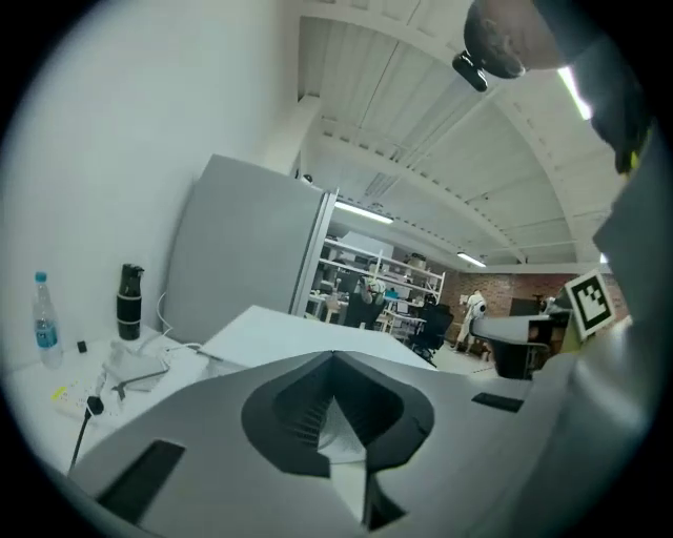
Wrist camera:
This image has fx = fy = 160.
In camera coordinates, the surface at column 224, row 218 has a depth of 0.49 m.
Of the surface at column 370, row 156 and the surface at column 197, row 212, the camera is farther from the surface at column 370, row 156.
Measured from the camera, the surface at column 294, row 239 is 0.58 m away.
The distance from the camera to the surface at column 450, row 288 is 5.00 m.
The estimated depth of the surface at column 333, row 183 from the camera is 2.97 m.
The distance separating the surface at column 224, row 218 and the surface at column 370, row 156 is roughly 2.17 m.
